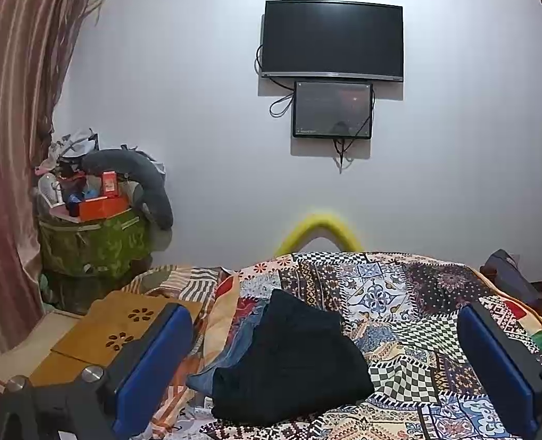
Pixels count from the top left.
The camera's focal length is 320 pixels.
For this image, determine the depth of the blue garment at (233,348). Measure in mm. The range from the camera to the blue garment at (233,348) is 626 millimetres.
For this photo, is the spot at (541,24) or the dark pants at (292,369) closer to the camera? Of the spot at (541,24) and the dark pants at (292,369), the lower depth value goes to the dark pants at (292,369).
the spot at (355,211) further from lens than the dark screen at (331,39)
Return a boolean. True
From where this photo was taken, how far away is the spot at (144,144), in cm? Seen from the camera, the spot at (144,144) lies at a depth of 174.9 centimetres.
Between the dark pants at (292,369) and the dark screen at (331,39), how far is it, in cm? In the real scene, the dark screen at (331,39) and the dark pants at (292,369) are separated by 149.3 centimetres, point to point.
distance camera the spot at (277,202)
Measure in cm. The camera is separated from the spot at (277,202) by 173.0 centimetres.
